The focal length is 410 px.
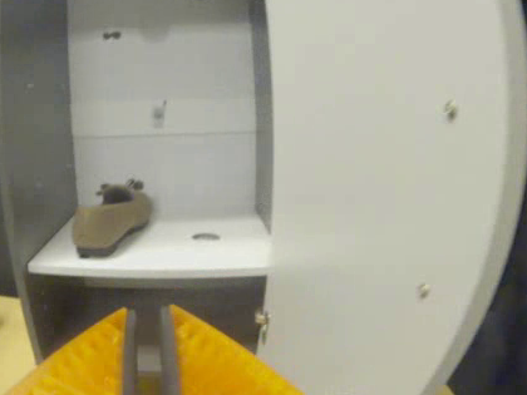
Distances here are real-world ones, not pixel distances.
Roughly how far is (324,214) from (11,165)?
1.236 ft

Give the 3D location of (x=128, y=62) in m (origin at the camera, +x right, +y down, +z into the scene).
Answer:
(-0.241, -0.287, 0.690)

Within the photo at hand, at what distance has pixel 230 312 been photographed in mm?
759

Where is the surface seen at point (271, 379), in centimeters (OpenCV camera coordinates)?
(0.6, 5.8, 10.6)

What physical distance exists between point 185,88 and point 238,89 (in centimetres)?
10.0

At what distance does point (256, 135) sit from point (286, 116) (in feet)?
1.05

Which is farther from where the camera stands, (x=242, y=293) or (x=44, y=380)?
(x=242, y=293)

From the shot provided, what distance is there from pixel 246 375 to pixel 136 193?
57.5 centimetres

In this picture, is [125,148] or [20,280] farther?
[125,148]

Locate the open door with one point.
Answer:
(386, 97)

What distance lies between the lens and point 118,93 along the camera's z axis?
702 mm

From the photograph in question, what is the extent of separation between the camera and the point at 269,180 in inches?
25.65

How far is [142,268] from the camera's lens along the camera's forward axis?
51.6 centimetres

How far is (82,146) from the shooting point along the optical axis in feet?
2.35

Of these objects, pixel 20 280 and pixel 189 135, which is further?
pixel 189 135

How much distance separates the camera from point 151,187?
0.76m

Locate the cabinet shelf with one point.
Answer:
(197,257)

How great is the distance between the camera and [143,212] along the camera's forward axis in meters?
0.64

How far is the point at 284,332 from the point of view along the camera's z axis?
0.46 metres
